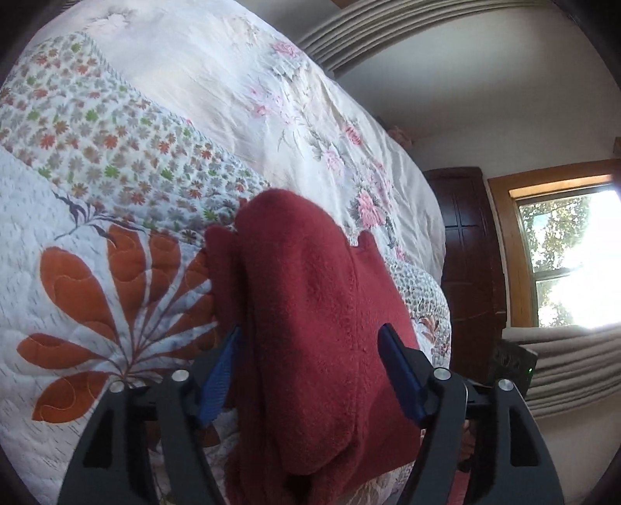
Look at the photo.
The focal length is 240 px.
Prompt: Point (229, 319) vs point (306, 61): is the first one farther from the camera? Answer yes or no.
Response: No

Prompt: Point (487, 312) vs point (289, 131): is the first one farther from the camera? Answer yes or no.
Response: Yes

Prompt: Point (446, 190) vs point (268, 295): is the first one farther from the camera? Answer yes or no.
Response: Yes

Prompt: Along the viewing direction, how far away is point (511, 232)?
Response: 1.074 m

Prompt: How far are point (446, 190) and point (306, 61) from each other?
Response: 1.191 m

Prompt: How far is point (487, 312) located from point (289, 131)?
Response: 1.264 m

